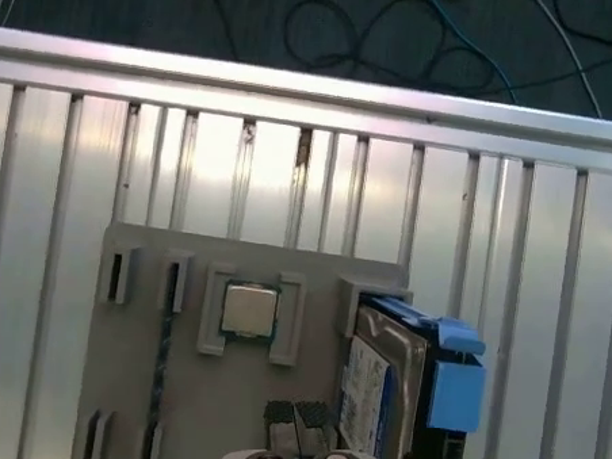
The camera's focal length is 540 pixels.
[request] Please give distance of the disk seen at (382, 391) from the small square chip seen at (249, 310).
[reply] Roughly 114 millimetres.
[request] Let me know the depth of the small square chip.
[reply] Roughly 347 millimetres.
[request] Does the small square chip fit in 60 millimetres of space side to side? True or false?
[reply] True.
